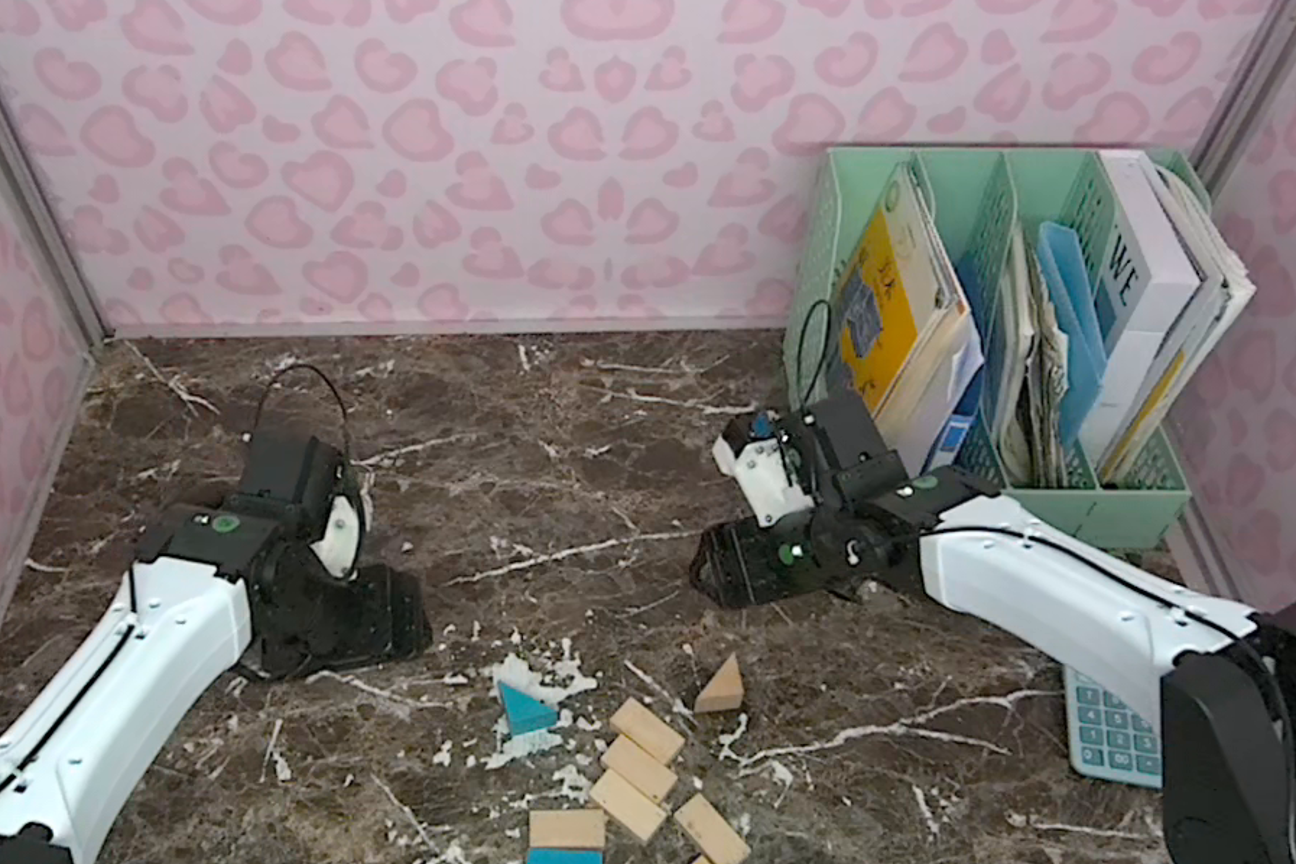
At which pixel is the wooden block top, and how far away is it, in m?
(634, 721), 0.922 m
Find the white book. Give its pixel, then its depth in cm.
(1181, 288), 90.3 cm
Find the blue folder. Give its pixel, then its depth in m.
(1068, 279), 0.922 m
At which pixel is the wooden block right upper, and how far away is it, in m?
(697, 815), 0.873 m
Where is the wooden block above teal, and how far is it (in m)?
(552, 832), 0.864 m
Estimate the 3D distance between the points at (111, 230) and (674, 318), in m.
0.631
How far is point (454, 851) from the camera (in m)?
0.866
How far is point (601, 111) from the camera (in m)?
1.071
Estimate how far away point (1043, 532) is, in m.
0.614
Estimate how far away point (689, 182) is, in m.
1.130
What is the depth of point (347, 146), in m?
1.096
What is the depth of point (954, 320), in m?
0.892
